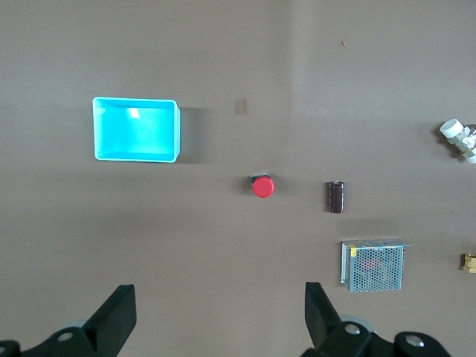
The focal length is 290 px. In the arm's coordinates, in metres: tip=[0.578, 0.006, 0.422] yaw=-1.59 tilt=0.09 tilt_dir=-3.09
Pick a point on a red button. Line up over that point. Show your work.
Red button: pixel (263, 185)
Where the gripper would land: (234, 175)
Gap right in the image ~ 0.054 m
Gap up in the image ~ -0.008 m
Image right, in the arm's axes = (cos(yaw), sin(yaw)) = (cos(-1.59), sin(-1.59)) = (-0.019, -1.000)
Image up, in the arm's axes = (-sin(yaw), cos(yaw)) = (1.000, -0.019)
Move = gap right * image right + gap up * image up = 0.054 * (-0.019, -1.000) + (-0.008) * (1.000, -0.019) = (-0.009, -0.054) m
Goal = tip + move = (0.578, 0.006) + (-0.009, -0.054) = (0.569, -0.048) m
Distance to move = sqrt((-0.009)**2 + (-0.054)**2) = 0.055 m
Lined up already (within 0.02 m)? 0.055 >= 0.02, so no
